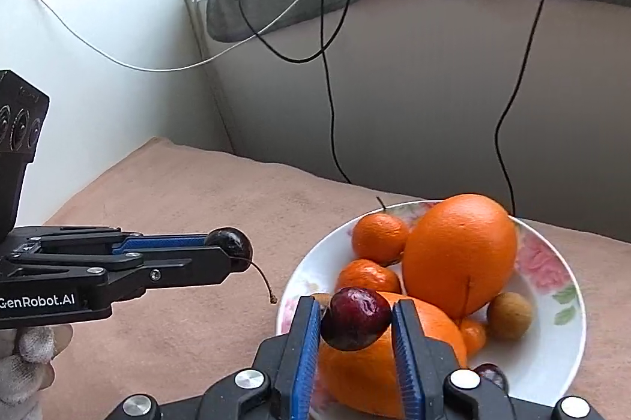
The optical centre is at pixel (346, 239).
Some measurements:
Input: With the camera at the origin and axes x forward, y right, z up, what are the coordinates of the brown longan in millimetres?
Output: (189, 89, -56)
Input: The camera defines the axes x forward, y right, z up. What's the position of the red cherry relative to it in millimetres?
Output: (115, 1, -33)
